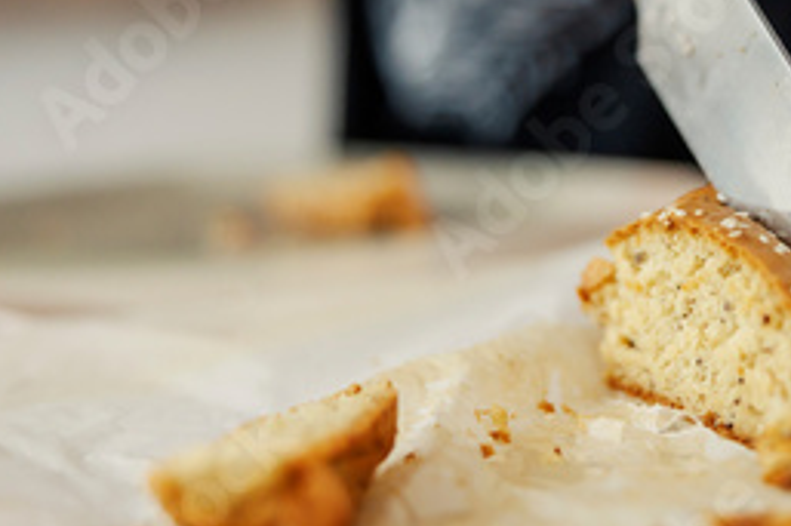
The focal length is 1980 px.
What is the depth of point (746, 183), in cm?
47.2
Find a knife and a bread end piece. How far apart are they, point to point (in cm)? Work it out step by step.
Knife: pixel (774, 133), depth ≈ 46.0 cm
Bread end piece: pixel (284, 475), depth ≈ 39.6 cm
Offset in the image plane ≈ 12.2 cm
Depth offset = 46.0 − 39.6 = 6.4 cm
Straight-line distance = √(offset in the image plane² + depth offset²) = √(12.2² + 6.4²) = 13.8 cm
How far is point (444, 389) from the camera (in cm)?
47.5
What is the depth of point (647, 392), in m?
0.489
